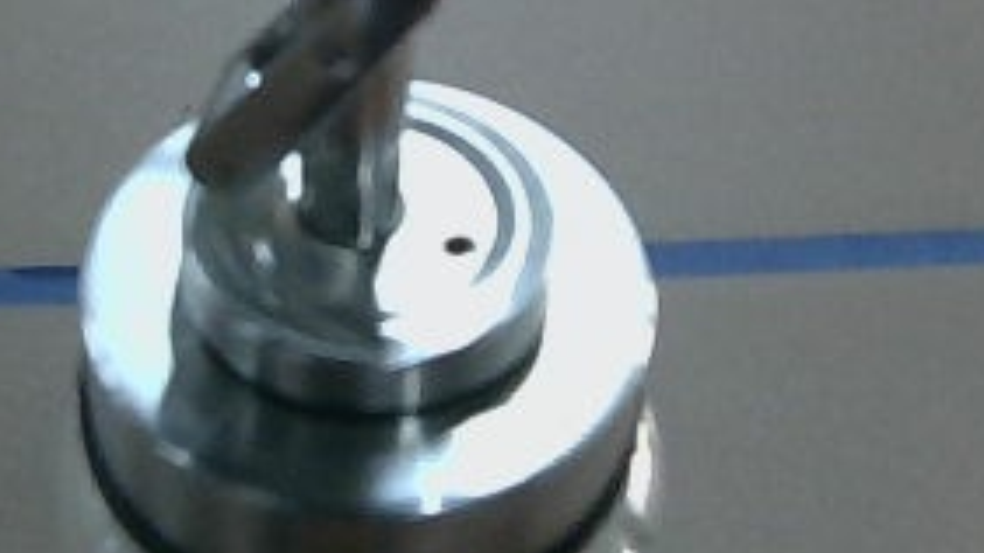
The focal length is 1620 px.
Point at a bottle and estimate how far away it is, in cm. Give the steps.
Pixel: (470, 264)
Edge pixels: (85, 362), (646, 362)
Size in the image = 646 - 85 = 561 px
Physical size ≈ 4.8 cm
Distance from the camera = focal length · physical size / size in the image = 1620 · 4.8 / 561 = 13.9 cm
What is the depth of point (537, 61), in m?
0.409
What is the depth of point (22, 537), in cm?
30.5
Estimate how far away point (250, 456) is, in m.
0.132
